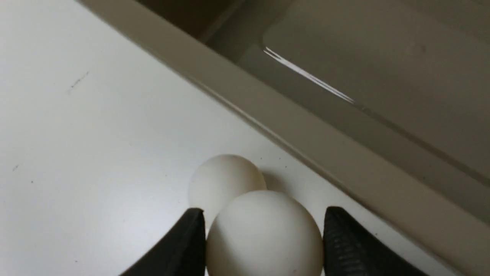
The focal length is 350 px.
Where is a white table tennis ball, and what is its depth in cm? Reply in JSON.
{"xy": [264, 242], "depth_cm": 10.8}
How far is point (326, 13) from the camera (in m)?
0.23
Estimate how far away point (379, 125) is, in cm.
19.9
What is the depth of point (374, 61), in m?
0.21
